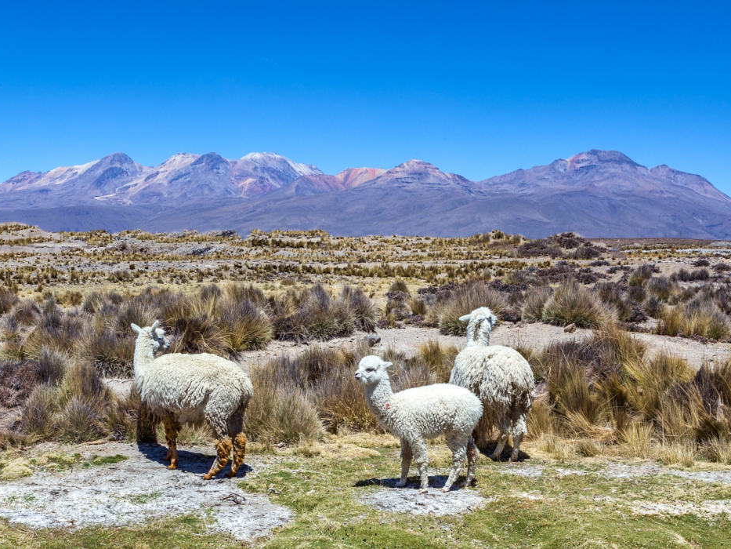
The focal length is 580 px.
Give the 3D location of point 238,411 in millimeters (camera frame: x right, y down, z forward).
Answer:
(-1346, 1450, 6083)

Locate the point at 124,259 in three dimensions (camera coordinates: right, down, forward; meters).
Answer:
(-18.31, -1.10, 43.55)

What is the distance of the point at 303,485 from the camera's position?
574 centimetres

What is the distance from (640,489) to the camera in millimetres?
5440

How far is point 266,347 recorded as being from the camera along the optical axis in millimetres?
13390

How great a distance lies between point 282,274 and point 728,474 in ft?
95.2

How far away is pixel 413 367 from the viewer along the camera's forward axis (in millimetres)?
10255

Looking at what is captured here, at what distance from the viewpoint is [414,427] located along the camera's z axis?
5476 millimetres

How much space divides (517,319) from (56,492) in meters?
12.9

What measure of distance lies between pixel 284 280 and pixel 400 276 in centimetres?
753

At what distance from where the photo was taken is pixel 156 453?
22.7 feet

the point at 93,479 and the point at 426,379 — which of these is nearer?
the point at 93,479

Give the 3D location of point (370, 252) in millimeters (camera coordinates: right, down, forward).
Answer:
(437, -2121, 54856)

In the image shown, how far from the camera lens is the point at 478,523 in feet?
15.5

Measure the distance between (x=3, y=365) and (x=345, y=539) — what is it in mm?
8467

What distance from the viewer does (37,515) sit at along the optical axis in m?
4.64

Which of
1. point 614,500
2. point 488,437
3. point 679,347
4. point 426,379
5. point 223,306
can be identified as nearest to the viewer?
point 614,500

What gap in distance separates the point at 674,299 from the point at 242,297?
14881 mm

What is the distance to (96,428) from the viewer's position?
298 inches

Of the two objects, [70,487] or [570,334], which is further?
[570,334]

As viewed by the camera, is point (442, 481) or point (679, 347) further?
point (679, 347)

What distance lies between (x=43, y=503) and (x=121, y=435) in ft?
8.72

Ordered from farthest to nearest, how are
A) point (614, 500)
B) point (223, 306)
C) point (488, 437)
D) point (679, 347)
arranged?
point (223, 306) → point (679, 347) → point (488, 437) → point (614, 500)
